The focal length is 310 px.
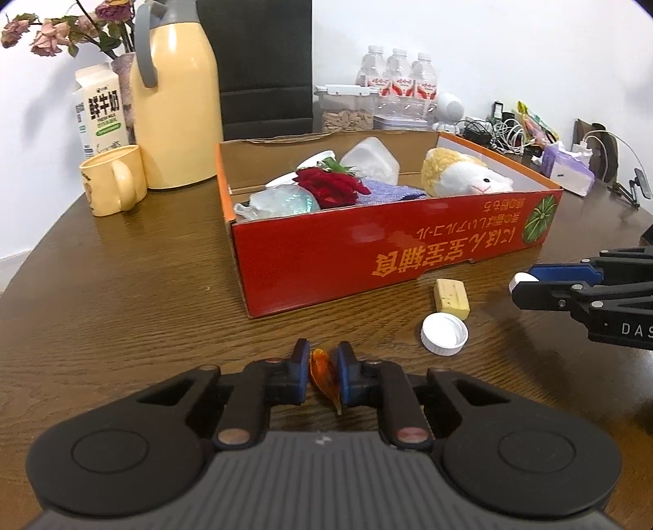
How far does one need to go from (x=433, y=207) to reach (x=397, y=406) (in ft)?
0.482

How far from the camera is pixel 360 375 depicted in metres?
0.105

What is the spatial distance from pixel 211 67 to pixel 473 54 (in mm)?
682

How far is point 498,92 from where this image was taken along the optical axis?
671 mm

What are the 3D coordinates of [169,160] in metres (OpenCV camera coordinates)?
(-0.219, -0.158, 0.370)

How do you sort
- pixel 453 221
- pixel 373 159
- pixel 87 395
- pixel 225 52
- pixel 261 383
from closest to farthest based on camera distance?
pixel 261 383 < pixel 87 395 < pixel 453 221 < pixel 373 159 < pixel 225 52

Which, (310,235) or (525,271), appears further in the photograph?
(525,271)

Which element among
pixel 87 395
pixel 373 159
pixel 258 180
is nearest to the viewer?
pixel 87 395

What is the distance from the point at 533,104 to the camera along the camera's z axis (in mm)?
704

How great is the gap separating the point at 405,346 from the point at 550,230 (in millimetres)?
301

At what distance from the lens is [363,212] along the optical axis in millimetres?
171

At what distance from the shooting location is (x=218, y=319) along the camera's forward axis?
0.644 feet

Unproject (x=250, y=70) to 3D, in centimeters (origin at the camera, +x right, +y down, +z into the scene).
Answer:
(-13.2, -36.1, 44.6)

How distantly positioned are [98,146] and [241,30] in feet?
1.041

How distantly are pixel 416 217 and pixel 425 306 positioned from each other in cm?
6.4

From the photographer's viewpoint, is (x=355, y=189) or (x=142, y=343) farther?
(x=355, y=189)

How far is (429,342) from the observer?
0.172 m

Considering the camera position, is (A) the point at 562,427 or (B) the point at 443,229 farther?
(B) the point at 443,229

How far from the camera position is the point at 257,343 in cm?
18.2

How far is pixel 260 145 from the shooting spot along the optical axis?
13.31 inches

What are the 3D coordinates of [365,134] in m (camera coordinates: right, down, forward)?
(0.054, -0.183, 0.374)

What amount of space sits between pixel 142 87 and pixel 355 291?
38.4 cm

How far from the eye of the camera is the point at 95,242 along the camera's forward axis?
283 millimetres
